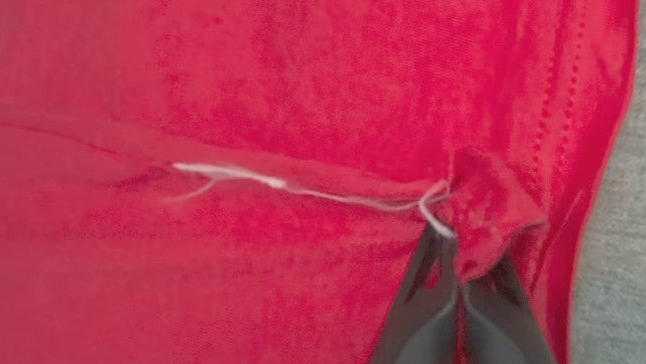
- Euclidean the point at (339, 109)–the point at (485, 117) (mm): 35
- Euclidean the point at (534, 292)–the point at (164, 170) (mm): 96
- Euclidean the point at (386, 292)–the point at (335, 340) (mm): 16
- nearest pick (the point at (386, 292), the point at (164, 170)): point at (386, 292)
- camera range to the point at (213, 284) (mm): 127
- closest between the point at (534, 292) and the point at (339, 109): point at (534, 292)
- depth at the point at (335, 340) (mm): 110
